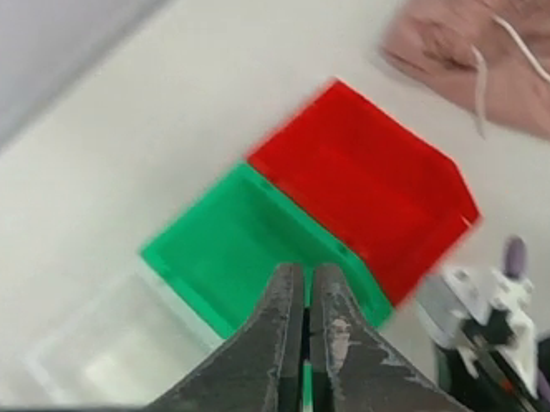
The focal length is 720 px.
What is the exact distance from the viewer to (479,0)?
2.258ft

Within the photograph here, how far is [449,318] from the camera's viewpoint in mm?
384

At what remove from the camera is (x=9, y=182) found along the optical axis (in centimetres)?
73.1

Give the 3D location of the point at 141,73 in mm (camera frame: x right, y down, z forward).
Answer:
(-143, -143, 778)

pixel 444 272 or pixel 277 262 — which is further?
pixel 277 262

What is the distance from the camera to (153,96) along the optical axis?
763 millimetres

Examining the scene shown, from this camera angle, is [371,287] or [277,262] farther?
[277,262]

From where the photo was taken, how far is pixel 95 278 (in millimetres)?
675

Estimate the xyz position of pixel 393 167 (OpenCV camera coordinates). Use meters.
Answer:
(0.113, -0.036, 0.671)

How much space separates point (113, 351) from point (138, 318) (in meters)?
0.04

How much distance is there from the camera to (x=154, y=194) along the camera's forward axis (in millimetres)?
710

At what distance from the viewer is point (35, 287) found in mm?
677

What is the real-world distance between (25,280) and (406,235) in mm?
357

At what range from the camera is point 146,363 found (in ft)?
2.08

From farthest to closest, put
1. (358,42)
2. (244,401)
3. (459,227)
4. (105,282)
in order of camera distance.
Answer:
(358,42), (105,282), (459,227), (244,401)

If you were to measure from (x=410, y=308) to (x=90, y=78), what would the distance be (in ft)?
1.37

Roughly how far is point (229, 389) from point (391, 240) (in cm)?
59.3

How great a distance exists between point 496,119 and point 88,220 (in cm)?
41.5

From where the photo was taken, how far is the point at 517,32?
708 millimetres

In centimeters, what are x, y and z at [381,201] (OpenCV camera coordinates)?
(10.3, -0.5, 68.4)

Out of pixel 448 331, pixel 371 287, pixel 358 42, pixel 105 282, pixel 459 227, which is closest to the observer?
pixel 448 331

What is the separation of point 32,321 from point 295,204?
0.860ft

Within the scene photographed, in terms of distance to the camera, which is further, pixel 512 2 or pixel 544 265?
pixel 512 2
